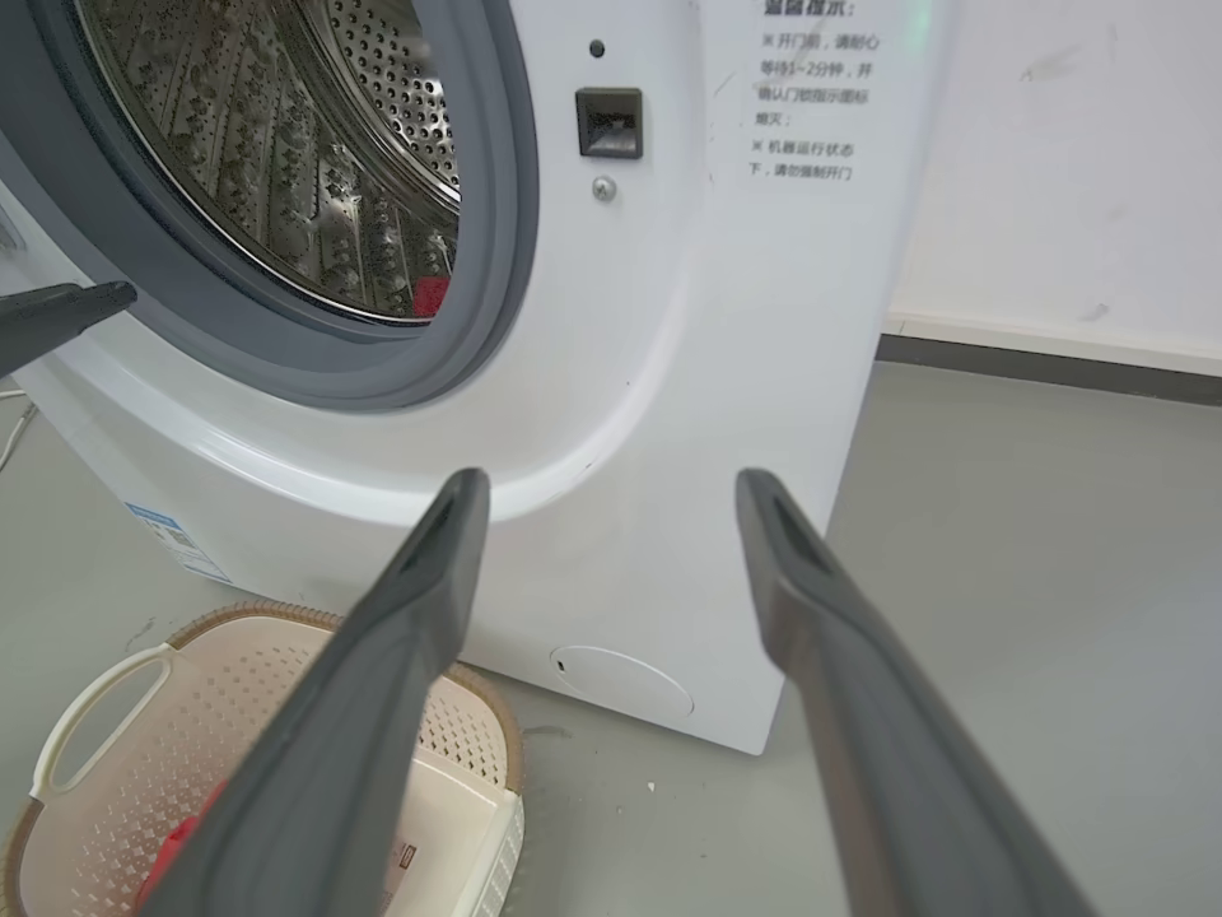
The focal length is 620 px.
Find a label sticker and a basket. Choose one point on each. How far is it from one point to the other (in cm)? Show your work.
Label sticker: at (806, 99), depth ~ 17.1 cm
Basket: at (99, 819), depth ~ 41.9 cm
Difference in the image plane ~ 54.1 cm
Depth difference = 41.9 - 17.1 = 24.8 cm
Straight-line distance = sqrt(difference in the image plane**2 + depth difference**2) = sqrt(54.1**2 + 24.8**2) = 59.5 cm
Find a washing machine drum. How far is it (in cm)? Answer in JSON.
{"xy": [275, 93], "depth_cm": 59.1}
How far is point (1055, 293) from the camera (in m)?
0.739
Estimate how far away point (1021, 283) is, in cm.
74.7
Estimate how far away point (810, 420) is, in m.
0.246
